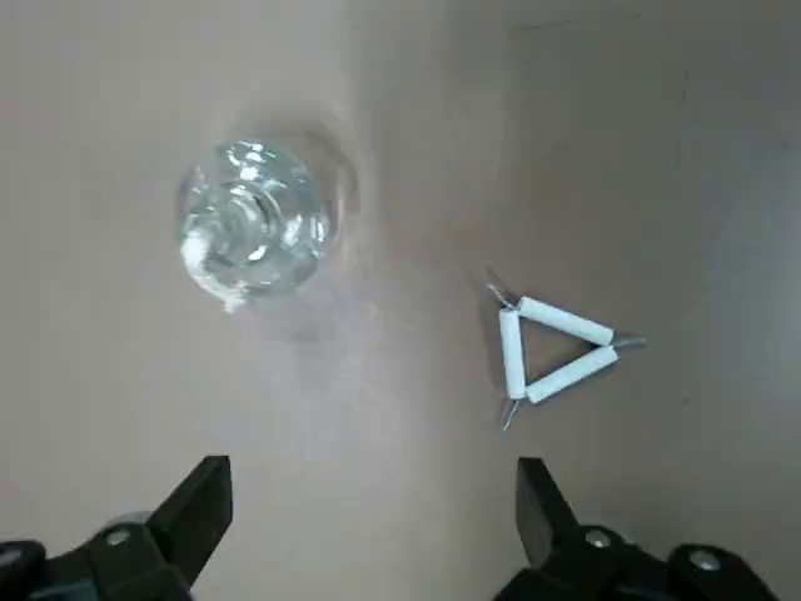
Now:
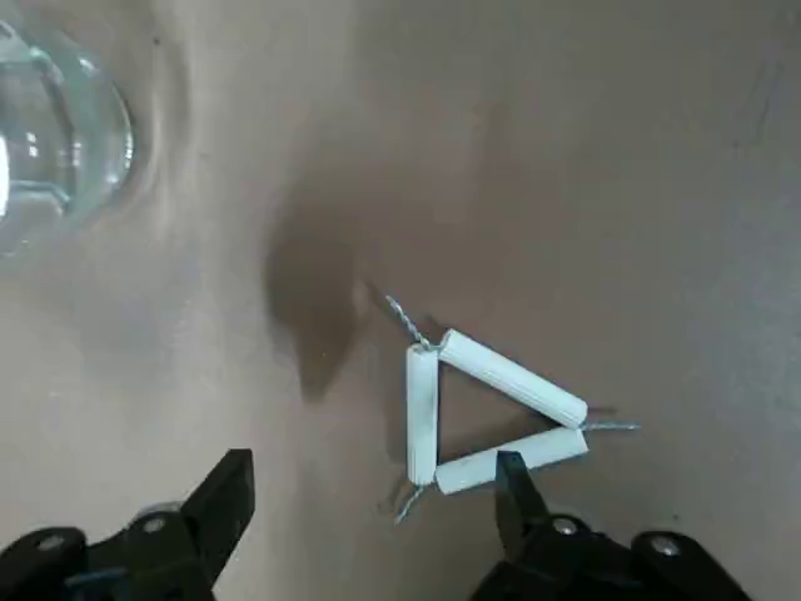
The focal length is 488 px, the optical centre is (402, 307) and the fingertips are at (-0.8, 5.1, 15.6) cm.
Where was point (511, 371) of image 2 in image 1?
[563, 317]
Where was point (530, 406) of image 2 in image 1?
[577, 336]
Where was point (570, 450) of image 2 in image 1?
[606, 360]
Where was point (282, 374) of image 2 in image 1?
[421, 342]
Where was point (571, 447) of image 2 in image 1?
[607, 358]
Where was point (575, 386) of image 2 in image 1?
[603, 320]
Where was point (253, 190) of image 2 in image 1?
[399, 232]
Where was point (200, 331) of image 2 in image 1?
[369, 325]
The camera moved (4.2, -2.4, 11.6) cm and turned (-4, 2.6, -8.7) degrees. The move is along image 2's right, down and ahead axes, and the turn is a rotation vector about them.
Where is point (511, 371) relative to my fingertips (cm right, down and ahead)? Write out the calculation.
Same point in image 1: (563, 317)
Lens distortion: small
Without the rotation = (563, 317) rotated by (4, -2.6, 8.7) degrees = (538, 305)
Parallax in y = 305 − 371 = -66 px
Pixels from centre = 305 − 307 = -2 px
Depth = (focal length × move down − pixels from centre × move ahead) / parallax = (488 × (-2.4) − (-2) × 11.6) / (-66) = (-1171.2 − (-23.2)) / (-66) = -1148 / (-66) = 17.4 cm
Right of the camera = (x − centre x) × depth / focal length = (511 − 402) × 17.4 / 488 = 3.9 cm
Down from the camera = (y − centre y) × depth / focal length = (371 − 307) × 17.4 / 488 = 2.3 cm
Offset = (right, down, depth) − fingertips = (3.9, 2.3, 17.4) − (-0.8, 5.1, 15.6) = (4.7, -2.8, 1.8) cm
Between the fingers? no
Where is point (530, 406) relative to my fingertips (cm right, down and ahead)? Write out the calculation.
Same point in image 1: (577, 336)
Lens distortion: small
Without the rotation = (577, 336) rotated by (4, -2.6, 8.7) degrees = (548, 326)
Parallax in y = 326 − 406 = -80 px
Pixels from centre = 326 − 307 = 19 px
Depth = (focal length × move down − pixels from centre × move ahead) / parallax = (488 × (-2.4) − 19 × 11.6) / (-80) = (-1171.2 − 220.4) / (-80) = -1391.6 / (-80) = 17.4 cm
Right of the camera = (x − centre x) × depth / focal length = (530 − 402) × 17.4 / 488 = 4.6 cm
Down from the camera = (y − centre y) × depth / focal length = (406 − 307) × 17.4 / 488 = 3.5 cm
Offset = (right, down, depth) − fingertips = (4.6, 3.5, 17.4) − (-0.8, 5.1, 15.6) = (5.4, -1.6, 1.8) cm
Between the fingers? no
